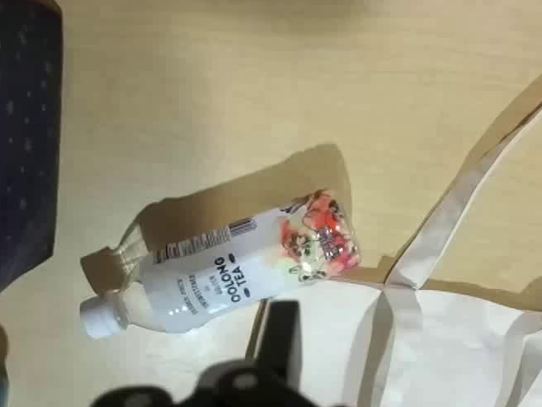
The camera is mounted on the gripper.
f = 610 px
Query: Down or up in the picture: which way must the white tote bag at (469, 372) go to end up at the bottle?
Result: Up
Query: To place the bottle at the white tote bag at (469, 372), which direction across the image would it travel, left or right?
Result: Right
Query: Is the bottle under 8.5 cm wide? Yes or no?
Result: Yes
